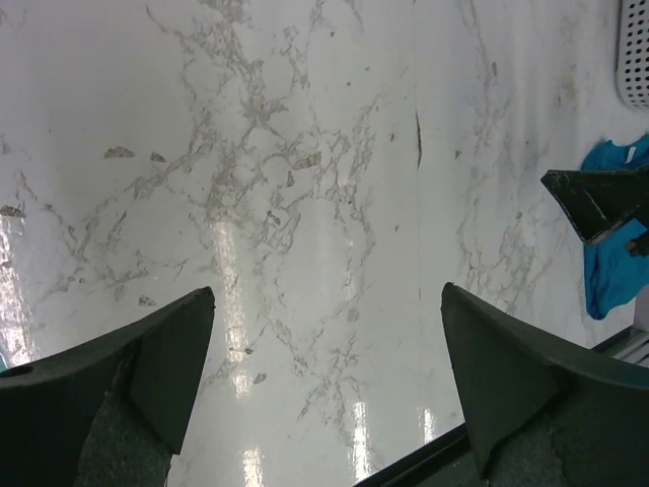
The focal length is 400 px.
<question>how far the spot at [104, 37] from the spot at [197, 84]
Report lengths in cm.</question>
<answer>5.4 centimetres.</answer>
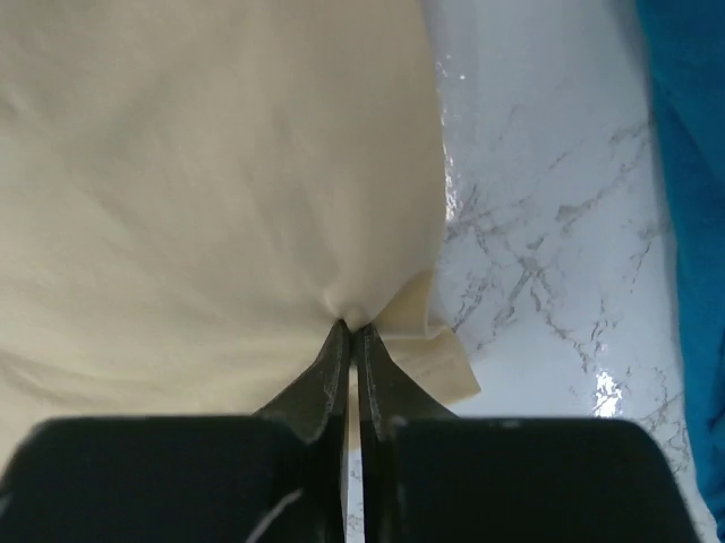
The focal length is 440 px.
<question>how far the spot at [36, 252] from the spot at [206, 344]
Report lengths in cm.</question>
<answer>6.1 centimetres.</answer>
